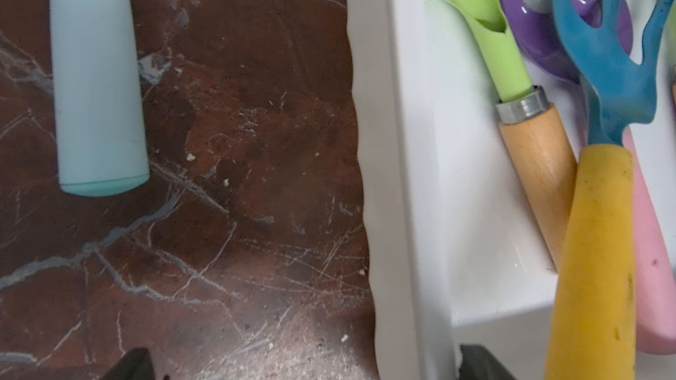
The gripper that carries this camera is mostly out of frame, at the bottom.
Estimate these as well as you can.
For the pink handle at (657, 281), what's the left/right correction for the gripper?
(A) right by 15.8 cm (B) left by 15.8 cm
(A)

remaining end effector advance to the pink handle at (657, 281)?
(A) 2.7 cm (B) 1.7 cm (C) 7.1 cm (D) 4.4 cm
(C)

